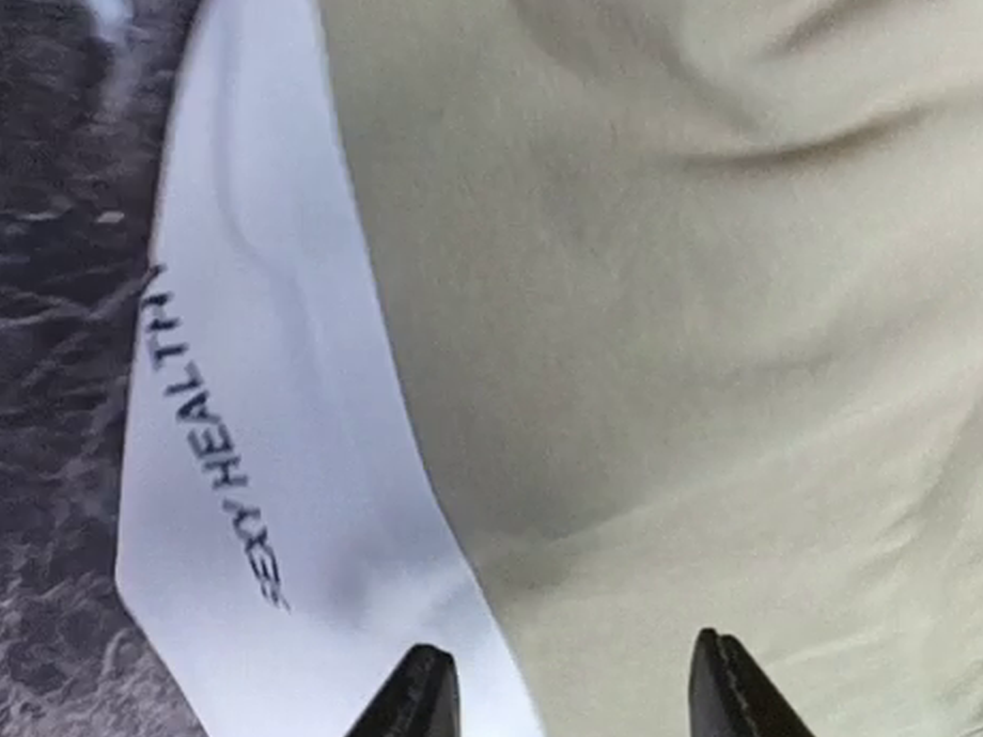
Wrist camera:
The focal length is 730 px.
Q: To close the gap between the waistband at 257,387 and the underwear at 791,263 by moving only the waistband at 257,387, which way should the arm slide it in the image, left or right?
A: right
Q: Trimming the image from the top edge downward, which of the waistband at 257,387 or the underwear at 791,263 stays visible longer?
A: the waistband
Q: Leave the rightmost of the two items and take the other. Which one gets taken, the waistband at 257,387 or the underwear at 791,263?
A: the waistband
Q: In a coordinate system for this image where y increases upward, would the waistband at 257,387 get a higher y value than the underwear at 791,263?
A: no
